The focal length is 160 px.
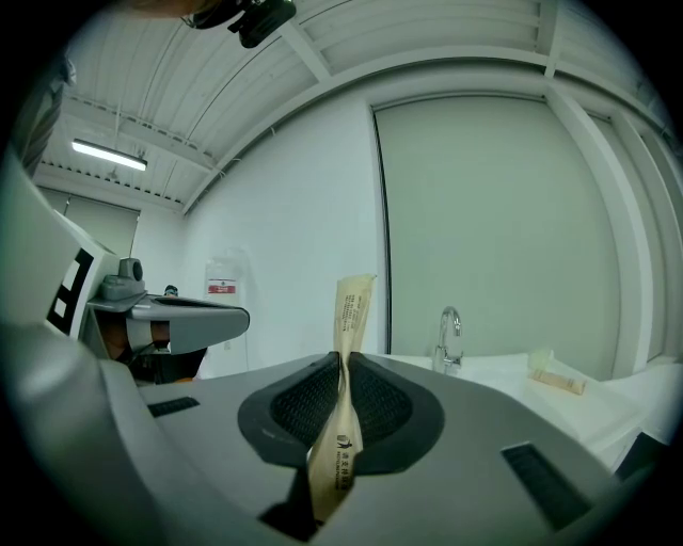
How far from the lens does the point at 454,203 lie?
27.69 inches

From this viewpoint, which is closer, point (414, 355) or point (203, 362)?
point (414, 355)

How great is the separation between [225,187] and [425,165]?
2.243 m

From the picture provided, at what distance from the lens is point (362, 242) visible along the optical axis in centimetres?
72.6

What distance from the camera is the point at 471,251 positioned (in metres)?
0.646

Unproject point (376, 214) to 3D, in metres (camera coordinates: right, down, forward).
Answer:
(0.156, -0.273, 0.723)

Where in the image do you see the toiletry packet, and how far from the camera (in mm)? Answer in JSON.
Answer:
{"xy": [349, 315], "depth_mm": 122}

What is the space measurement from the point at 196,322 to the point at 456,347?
2.026ft

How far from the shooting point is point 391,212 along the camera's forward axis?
0.853 metres

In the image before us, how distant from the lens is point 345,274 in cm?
74.5

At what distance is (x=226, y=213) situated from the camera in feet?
4.910

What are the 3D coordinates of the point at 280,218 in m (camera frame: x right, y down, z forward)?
(-0.425, -0.372, 1.020)

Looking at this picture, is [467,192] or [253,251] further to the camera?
[253,251]

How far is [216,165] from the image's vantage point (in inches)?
62.68

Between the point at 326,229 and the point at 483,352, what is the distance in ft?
3.217

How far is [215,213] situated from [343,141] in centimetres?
184.9

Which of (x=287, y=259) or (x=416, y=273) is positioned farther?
(x=287, y=259)

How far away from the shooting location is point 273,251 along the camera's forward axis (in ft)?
3.298
